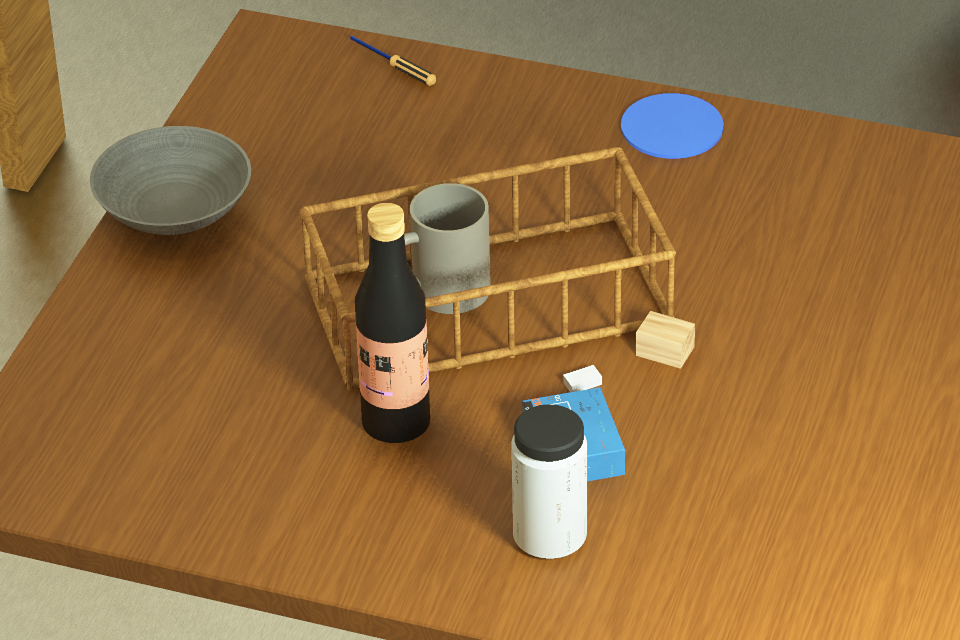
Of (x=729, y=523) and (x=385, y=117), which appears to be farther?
(x=385, y=117)

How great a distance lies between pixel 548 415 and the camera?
8.638ft

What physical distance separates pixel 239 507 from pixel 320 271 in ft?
0.851

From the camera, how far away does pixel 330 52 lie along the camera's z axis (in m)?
3.235

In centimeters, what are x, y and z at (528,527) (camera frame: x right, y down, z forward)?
(4.0, 17.1, 266.3)

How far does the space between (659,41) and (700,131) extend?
5.617ft

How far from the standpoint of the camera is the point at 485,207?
2.890 m

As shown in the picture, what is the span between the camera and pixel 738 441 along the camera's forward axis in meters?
2.791

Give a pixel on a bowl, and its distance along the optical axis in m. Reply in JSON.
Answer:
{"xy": [170, 179], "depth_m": 3.077}

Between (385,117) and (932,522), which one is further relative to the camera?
(385,117)

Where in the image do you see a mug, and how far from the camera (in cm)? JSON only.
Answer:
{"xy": [450, 242], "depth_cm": 287.2}

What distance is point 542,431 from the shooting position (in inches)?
103.09

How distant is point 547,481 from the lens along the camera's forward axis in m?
2.621

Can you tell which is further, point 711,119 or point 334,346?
point 711,119

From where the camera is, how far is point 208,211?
3039mm

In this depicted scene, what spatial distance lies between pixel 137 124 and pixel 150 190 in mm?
1637

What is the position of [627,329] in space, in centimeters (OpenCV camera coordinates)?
(13.2, 0.9, 289.4)

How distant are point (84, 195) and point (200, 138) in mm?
1512

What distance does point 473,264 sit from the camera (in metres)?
2.897
